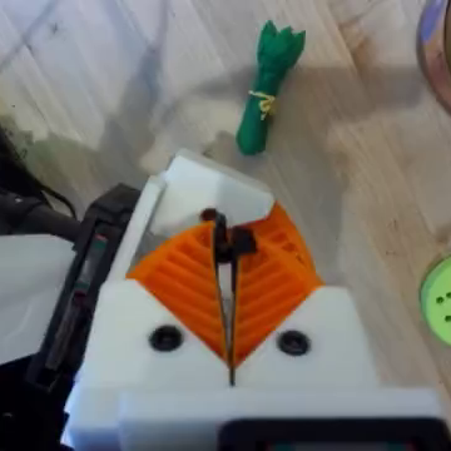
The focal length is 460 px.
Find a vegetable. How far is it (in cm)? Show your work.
Pixel: (264, 75)
Edges: (244, 153), (286, 27)
Size in pixels = √((286 − 244)² + (153 − 27)²) = 133 px
Physical size ≈ 9.7 cm
Depth = focal length × physical size ÷ size in pixels = 460 × 9.7 ÷ 133 = 33.5 cm
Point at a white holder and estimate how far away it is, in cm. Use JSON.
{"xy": [192, 182], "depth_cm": 21.5}
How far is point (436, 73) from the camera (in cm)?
31.7
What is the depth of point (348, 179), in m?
0.39
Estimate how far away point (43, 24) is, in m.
0.38
